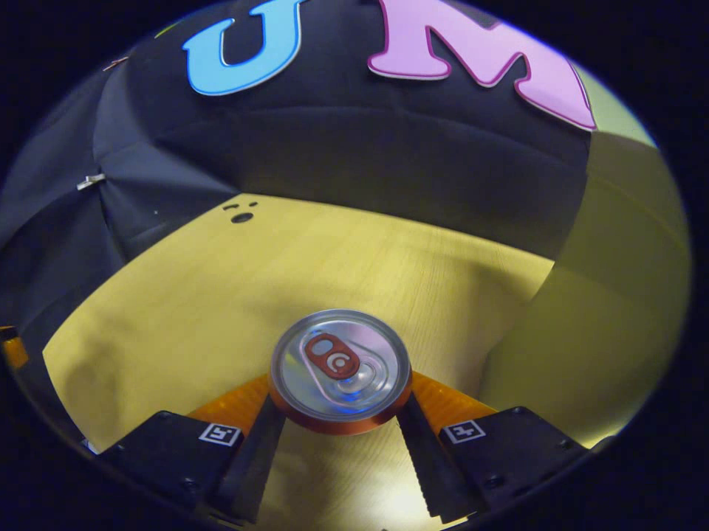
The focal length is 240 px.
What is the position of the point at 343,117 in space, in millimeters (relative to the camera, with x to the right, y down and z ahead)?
(-12, -273, 317)

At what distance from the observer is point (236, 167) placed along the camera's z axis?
491 millimetres

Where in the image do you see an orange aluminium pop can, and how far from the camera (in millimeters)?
(342, 369), 81 millimeters

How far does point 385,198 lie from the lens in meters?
0.454

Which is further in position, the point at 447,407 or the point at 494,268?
the point at 494,268

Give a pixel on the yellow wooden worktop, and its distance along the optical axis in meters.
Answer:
[175,310], 0.279 meters

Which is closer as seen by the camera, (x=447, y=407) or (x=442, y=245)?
(x=447, y=407)

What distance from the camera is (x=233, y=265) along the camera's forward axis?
370 millimetres

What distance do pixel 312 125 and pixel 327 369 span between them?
42.3cm

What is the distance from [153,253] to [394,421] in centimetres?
57.5

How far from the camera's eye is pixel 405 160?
35.6 cm

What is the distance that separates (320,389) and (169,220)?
2.682 ft

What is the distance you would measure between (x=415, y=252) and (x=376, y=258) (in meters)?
0.072

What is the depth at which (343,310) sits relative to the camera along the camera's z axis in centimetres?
9.9

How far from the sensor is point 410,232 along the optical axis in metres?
0.454

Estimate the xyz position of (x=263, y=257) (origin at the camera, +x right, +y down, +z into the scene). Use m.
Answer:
(-0.156, -0.017, 0.388)

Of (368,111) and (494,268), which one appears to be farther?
(494,268)

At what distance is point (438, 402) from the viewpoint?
88mm

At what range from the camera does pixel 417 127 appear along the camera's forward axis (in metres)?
0.293
